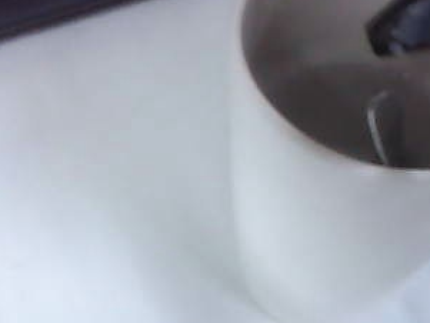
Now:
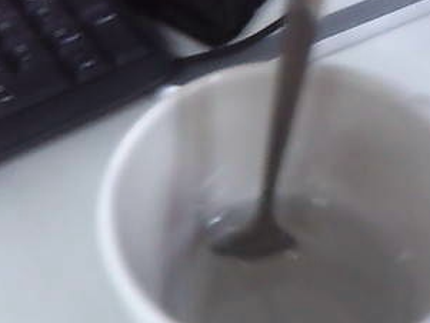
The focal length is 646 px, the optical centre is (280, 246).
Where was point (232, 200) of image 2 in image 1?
[323, 58]
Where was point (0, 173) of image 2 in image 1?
[78, 27]
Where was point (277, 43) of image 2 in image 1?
out of view
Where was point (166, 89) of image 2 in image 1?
out of view
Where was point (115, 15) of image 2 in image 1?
out of view
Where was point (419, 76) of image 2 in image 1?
out of view
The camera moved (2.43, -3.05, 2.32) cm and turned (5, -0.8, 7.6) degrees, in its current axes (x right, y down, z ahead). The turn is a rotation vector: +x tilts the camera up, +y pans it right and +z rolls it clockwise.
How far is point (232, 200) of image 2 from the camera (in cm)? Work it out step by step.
Same point in image 1: (323, 58)
Lens distortion: small
With the camera's turn undone = (323, 58) rotated by (-5, 0.8, -7.6) degrees = (310, 113)
Parallax in y = 113 − 200 = -87 px
Pixels from centre = 113 − 246 = -133 px
Depth = (focal length × move down − pixels from centre × move ahead) ÷ parallax = (646 × (-3.05) − (-133) × 2.32) ÷ (-87) = (-1970.3 − (-308.56)) ÷ (-87) = -1661.74 ÷ (-87) = 19.1 cm
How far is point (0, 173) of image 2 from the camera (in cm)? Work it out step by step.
Same point in image 1: (78, 27)
Lens distortion: small
With the camera's turn undone = (78, 27) rotated by (-5, 0.8, -7.6) degrees = (70, 116)
Parallax in x = 70 − 0 = 70 px
Pixels from centre = 70 − 280 = -210 px
Depth = (focal length × move right − pixels from centre × move ahead) ÷ parallax = (646 × 2.43 − (-210) × 2.32) ÷ 70 = (1569.78 − (-487.2)) ÷ 70 = 2056.98 ÷ 70 = 29.4 cm
